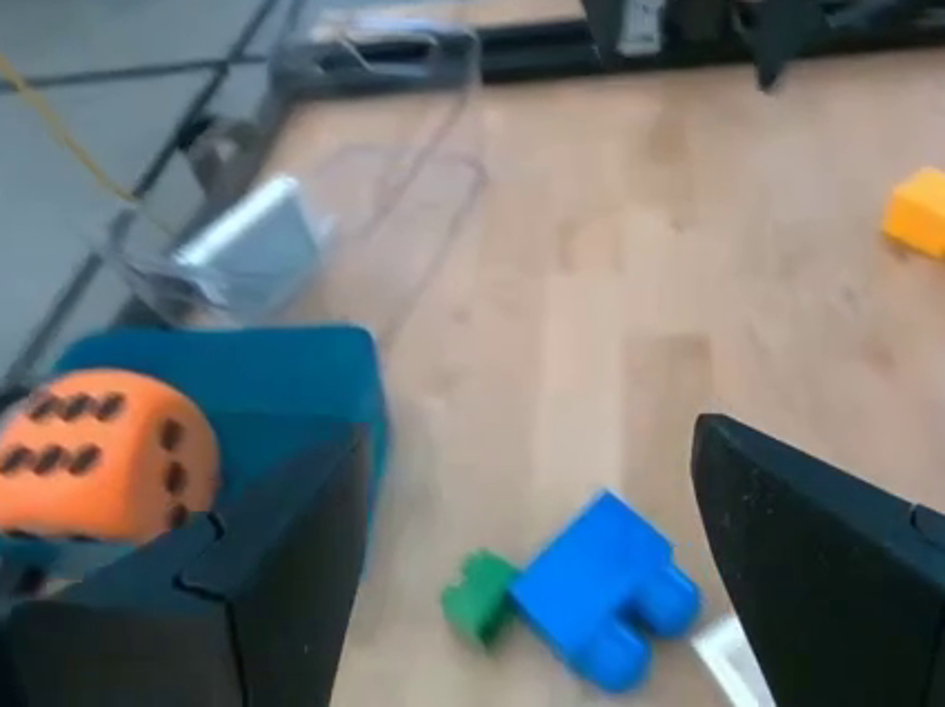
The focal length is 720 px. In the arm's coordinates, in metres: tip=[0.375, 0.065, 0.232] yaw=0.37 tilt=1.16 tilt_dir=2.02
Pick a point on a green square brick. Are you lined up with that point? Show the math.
Green square brick: pixel (479, 608)
Where the gripper would land if lowered vertically: below the picture
Error right in the picture ≈ -0.040 m
Error up in the picture ≈ 0.064 m
Picture right, in the arm's axes = (cos(yaw), sin(yaw)) = (cos(0.37), sin(0.37)) = (0.932, 0.362)
Picture up, in the arm's axes = (-sin(yaw), cos(yaw)) = (-0.362, 0.932)
Move = error right × picture right + error up × picture up = -0.040 × (0.932, 0.362) + 0.064 × (-0.362, 0.932) = (-0.060, 0.045) m
Goal = tip + move = (0.375, 0.065) + (-0.060, 0.045) = (0.315, 0.110) m
Distance to move = √((-0.060)² + 0.045²) = 0.075 m
Lined up (within 0.02 m)? 0.075 ≥ 0.02, so no
